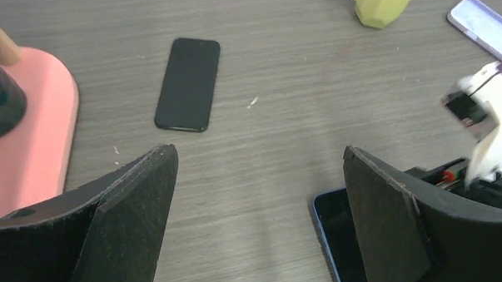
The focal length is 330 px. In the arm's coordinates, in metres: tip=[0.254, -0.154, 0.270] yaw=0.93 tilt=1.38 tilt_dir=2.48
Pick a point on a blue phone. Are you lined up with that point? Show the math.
Blue phone: pixel (331, 213)
Spot straight below the gripper: (246, 239)
Gap right in the picture ~ 0.097 m
Gap up in the picture ~ 0.027 m
Picture right, in the arm's axes = (cos(yaw), sin(yaw)) = (cos(0.93), sin(0.93)) = (0.598, 0.802)
Picture up, in the arm's axes = (-sin(yaw), cos(yaw)) = (-0.802, 0.598)
Move = gap right * picture right + gap up * picture up = 0.097 * (0.598, 0.802) + 0.027 * (-0.802, 0.598) = (0.036, 0.094) m
New position = tip + move = (0.254, -0.154) + (0.036, 0.094) = (0.290, -0.060) m
Distance to move = sqrt(0.036**2 + 0.094**2) = 0.101 m
Lined up (within 0.02 m)? 0.101 >= 0.02, so no
